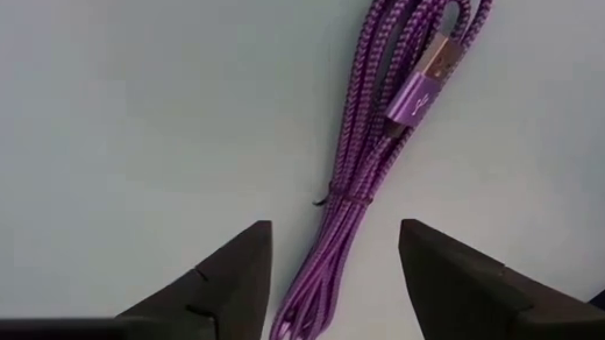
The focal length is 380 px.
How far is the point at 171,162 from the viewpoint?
14.9 cm

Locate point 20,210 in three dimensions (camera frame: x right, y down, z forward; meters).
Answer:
(-0.119, 0.017, 0.161)

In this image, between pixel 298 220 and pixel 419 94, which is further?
pixel 298 220

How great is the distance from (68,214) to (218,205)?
2.56 inches

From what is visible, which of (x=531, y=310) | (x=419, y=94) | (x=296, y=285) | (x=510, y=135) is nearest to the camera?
(x=531, y=310)

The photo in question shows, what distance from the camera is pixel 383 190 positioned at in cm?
15.1

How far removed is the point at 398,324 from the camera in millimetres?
186

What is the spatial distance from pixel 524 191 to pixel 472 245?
3.1cm

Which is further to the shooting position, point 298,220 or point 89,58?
point 298,220

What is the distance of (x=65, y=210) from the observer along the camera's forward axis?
0.16 metres

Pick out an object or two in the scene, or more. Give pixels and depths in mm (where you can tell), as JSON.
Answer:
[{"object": "purple cable", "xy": [388, 143]}, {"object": "connector", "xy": [417, 91], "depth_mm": 118}]

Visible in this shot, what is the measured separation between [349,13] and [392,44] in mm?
17

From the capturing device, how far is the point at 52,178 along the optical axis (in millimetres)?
153

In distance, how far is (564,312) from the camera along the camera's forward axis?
2.29 inches

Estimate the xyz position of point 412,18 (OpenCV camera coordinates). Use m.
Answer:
(0.033, -0.046, 0.114)

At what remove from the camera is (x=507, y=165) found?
145 millimetres

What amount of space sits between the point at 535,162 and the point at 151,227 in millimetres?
158

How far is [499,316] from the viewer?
0.06 metres
